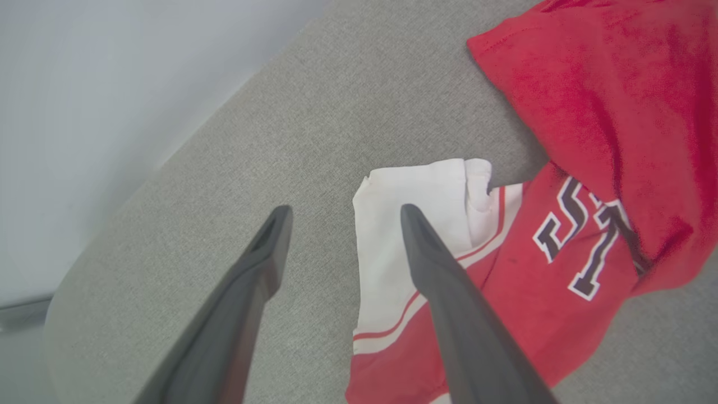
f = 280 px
<question>Along the viewing direction, how far away is the surface at (658, 54)? Tell me briefly.</question>
<answer>Depth: 0.158 m.</answer>
<question>How far is the sleeve at (382, 228) to the surface at (305, 138)? Answer in a sentence.</question>
<answer>It comes to 0.108 m.</answer>
<question>Need to know if the surface at (282, 231) is further from the camera than the surface at (305, 138).</question>
<answer>No</answer>
<question>Where along the depth axis is the sleeve at (382, 228), counting from the camera? Answer in a sentence.</question>
<answer>The camera is 0.220 m from the sleeve at (382, 228).</answer>
<question>Tell me: the surface at (195, 197) or the surface at (613, 120), which is nearer the camera? Tell me briefly.</question>
<answer>The surface at (613, 120), it seems.</answer>
